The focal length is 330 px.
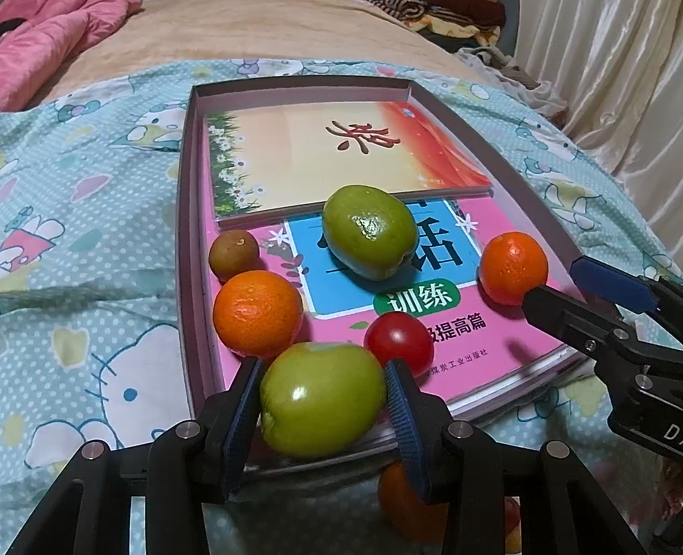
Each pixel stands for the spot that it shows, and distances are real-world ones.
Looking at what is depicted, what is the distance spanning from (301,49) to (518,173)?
0.394 metres

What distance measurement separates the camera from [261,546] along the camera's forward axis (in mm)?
93

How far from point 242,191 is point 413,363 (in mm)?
138

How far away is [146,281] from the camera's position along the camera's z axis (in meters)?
0.144

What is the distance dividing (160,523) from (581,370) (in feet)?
0.660

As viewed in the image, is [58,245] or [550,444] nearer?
[550,444]

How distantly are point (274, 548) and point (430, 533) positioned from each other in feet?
0.194

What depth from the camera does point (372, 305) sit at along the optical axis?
0.166m

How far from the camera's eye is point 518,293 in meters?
0.156

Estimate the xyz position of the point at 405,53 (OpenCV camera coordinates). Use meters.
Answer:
(0.122, -0.412, 0.506)

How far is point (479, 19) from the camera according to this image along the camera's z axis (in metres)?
1.192

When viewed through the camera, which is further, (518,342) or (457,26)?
(457,26)

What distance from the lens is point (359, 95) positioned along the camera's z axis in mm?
292

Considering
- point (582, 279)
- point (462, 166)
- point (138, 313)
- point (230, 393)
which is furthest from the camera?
point (462, 166)

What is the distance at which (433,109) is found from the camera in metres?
0.288

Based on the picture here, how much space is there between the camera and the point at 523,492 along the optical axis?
0.062 metres

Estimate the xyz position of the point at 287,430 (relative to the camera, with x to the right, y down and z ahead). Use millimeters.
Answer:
(-16, 45, 91)

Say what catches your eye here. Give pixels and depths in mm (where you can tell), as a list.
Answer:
- Hello Kitty bedspread (38, 289)
- green fruit (321, 407): 92 mm
- small brown fruit (234, 250): 146 mm
- curtain (659, 72)
- red tomato (400, 343): 127 mm
- shallow box (184, 246): 141 mm
